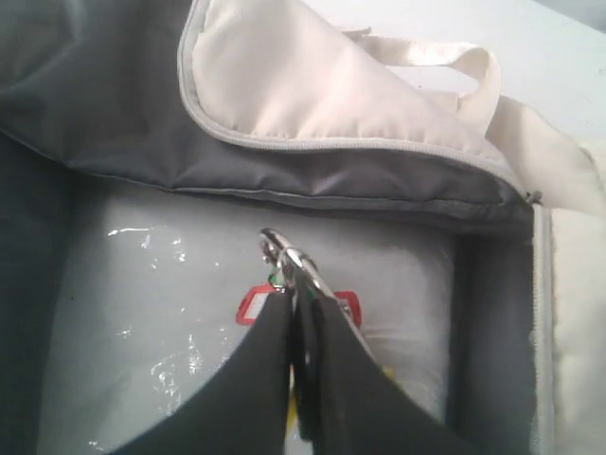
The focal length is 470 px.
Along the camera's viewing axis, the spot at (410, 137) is 0.231 m out.
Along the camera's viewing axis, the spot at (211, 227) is 0.295 m out.
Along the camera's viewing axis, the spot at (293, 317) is 0.104 m out.
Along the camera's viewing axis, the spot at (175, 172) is 0.267 m out.
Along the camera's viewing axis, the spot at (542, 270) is 0.191 m out.
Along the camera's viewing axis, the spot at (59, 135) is 0.262 m out.
